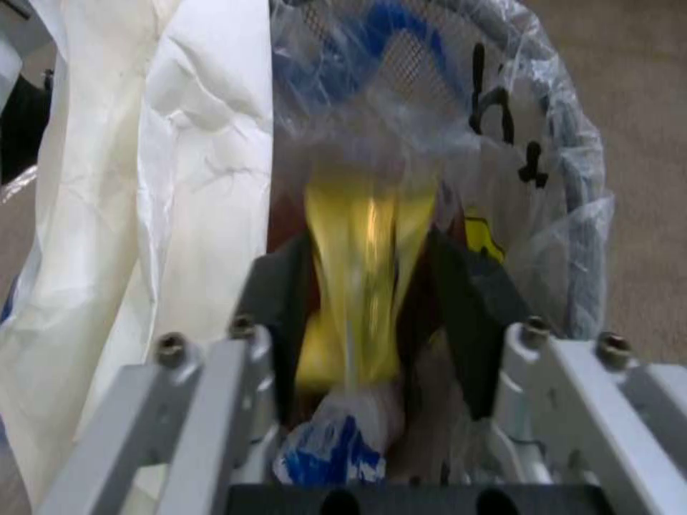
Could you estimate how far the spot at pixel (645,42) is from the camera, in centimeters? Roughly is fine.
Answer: 97
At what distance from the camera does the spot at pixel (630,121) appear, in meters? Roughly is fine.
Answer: 0.80
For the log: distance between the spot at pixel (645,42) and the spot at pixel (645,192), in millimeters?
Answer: 531
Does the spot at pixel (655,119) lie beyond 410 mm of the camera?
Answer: yep
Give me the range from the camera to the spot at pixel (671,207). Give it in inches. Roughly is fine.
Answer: 26
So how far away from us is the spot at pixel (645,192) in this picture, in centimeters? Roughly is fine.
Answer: 68
